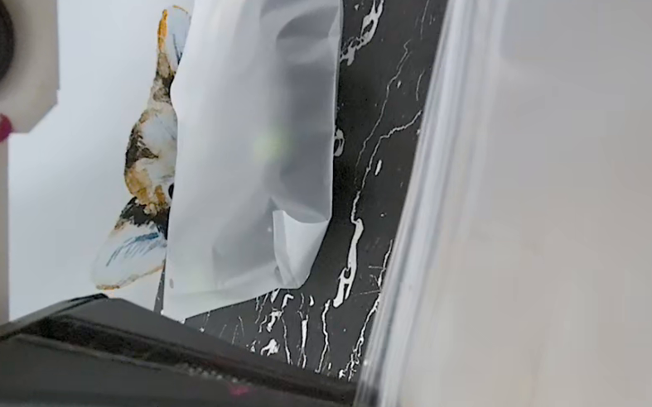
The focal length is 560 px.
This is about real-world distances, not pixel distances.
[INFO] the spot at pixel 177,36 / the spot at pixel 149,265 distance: 23.7 centimetres
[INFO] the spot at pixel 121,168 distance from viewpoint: 62.4 centimetres
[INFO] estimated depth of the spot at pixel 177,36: 63.7 centimetres
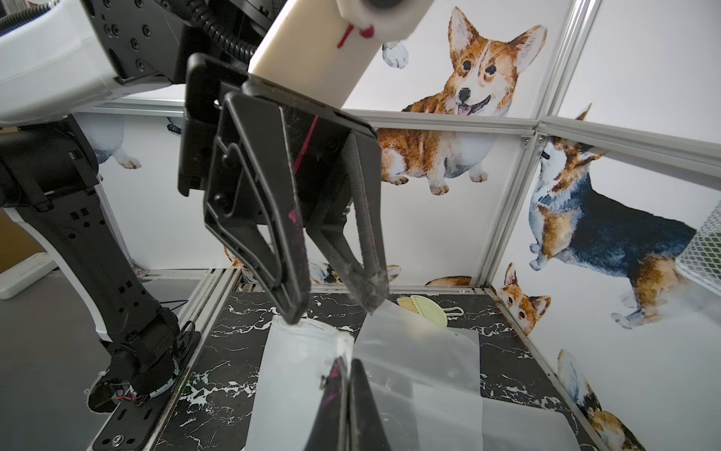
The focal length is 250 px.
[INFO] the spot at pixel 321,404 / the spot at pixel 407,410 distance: 45.5 centimetres
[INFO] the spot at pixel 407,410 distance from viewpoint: 43.7 centimetres
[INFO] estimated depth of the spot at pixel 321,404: 7.2 centimetres
